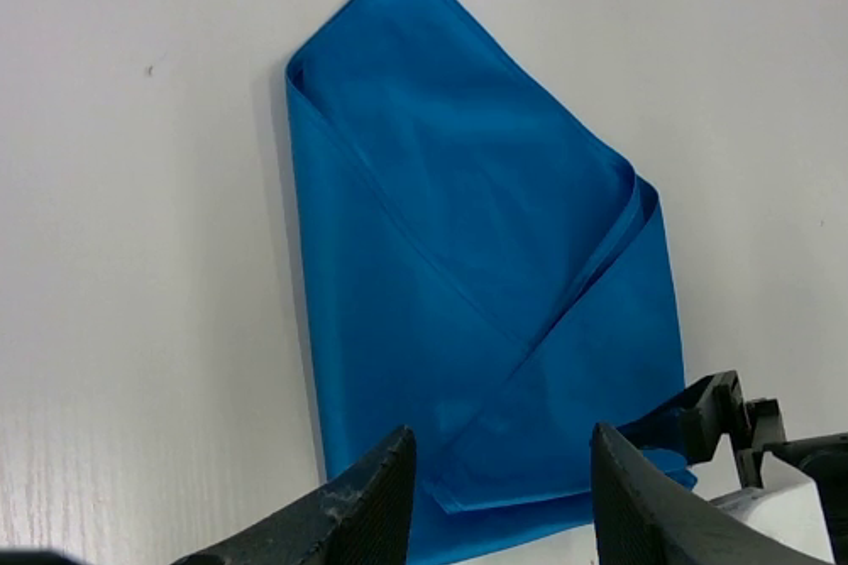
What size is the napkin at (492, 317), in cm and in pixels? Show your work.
True size ≈ 31.4 cm
Edges: (457, 2), (518, 545)
Size in pixels = √((518 − 457)² + (545 − 2)²) = 546 px
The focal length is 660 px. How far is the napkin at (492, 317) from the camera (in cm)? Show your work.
Depth = focal length × true size ÷ size in pixels = 660 × 31.4 ÷ 546 = 38.0 cm
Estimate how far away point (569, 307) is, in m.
0.41
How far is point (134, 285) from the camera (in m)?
0.30
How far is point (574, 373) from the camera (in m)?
0.41
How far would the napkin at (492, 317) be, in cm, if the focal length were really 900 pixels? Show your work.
Depth = focal length × true size ÷ size in pixels = 900 × 31.4 ÷ 546 = 51.8 cm
